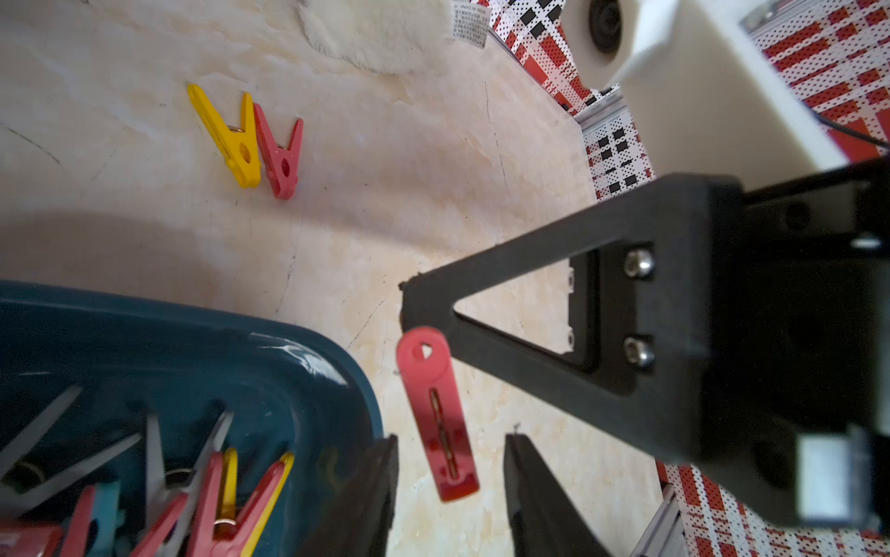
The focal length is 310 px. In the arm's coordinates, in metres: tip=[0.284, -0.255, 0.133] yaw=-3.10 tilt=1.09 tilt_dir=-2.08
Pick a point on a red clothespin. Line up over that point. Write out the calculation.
Red clothespin: at (435, 415)
Where the gripper would land: (311, 436)
Error right in the picture ≈ -0.019 m (measured in the arm's xy plane; from this camera angle, the point appears right of the landing spot)
Error up in the picture ≈ 0.010 m
Picture right, in the arm's axes = (cos(yaw), sin(yaw)) = (cos(-3.10), sin(-3.10)) = (-0.999, -0.042)
Picture up, in the arm's axes = (-sin(yaw), cos(yaw)) = (0.042, -0.999)
Move = error right * picture right + error up * picture up = -0.019 * (-0.999, -0.042) + 0.010 * (0.042, -0.999) = (0.019, -0.009) m
Target = tip + move = (0.284, -0.255) + (0.019, -0.009) = (0.303, -0.264) m
Distance to move = sqrt(0.019^2 + (-0.009)^2) = 0.021 m
Lined up already (within 0.02 m)? 0.021 >= 0.02, so no
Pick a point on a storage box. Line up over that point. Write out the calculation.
Storage box: at (313, 337)
Where the gripper would land: (311, 436)
Error right in the picture ≈ -0.025 m
Error up in the picture ≈ 0.038 m
Picture right, in the arm's axes = (cos(yaw), sin(yaw)) = (cos(-3.10), sin(-3.10)) = (-0.999, -0.042)
Picture up, in the arm's axes = (-sin(yaw), cos(yaw)) = (0.042, -0.999)
Move = error right * picture right + error up * picture up = -0.025 * (-0.999, -0.042) + 0.038 * (0.042, -0.999) = (0.027, -0.037) m
Target = tip + move = (0.284, -0.255) + (0.027, -0.037) = (0.311, -0.292) m
Distance to move = sqrt(0.027^2 + (-0.037)^2) = 0.046 m
Lined up already (within 0.02 m)? 0.046 >= 0.02, so no
